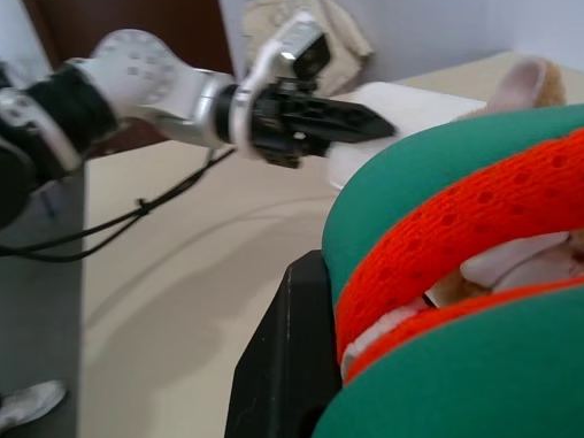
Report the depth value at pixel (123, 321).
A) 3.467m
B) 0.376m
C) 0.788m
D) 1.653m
B
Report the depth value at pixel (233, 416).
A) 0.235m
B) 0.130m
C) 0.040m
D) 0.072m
D
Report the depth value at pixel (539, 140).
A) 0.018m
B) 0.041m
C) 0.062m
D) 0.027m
C
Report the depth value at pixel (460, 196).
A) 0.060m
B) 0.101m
A
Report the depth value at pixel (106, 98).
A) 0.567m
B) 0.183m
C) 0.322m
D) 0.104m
C
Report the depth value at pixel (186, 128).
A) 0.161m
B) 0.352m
B
